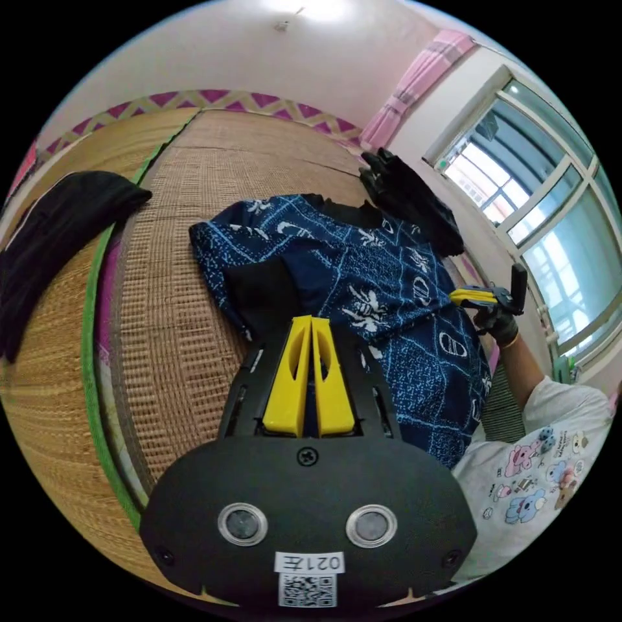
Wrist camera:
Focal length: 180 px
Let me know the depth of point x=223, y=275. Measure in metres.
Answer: 0.156
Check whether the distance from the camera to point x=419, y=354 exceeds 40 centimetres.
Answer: No
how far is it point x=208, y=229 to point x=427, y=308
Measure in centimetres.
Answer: 34.0
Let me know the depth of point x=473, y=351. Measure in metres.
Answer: 0.310
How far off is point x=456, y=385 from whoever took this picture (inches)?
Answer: 9.1
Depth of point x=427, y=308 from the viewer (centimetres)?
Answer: 28.3
